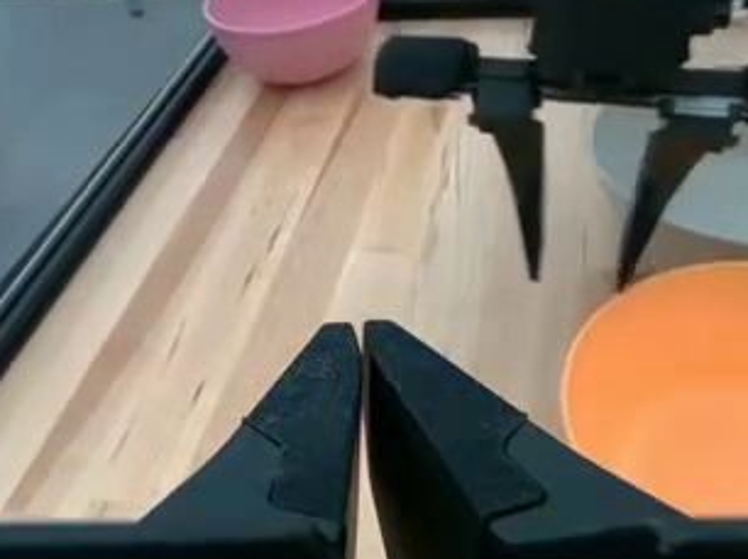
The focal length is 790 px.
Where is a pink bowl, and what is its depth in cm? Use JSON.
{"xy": [287, 42], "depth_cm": 62.8}
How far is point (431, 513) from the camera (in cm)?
7.3
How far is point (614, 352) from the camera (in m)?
0.359
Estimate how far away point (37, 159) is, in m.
2.338
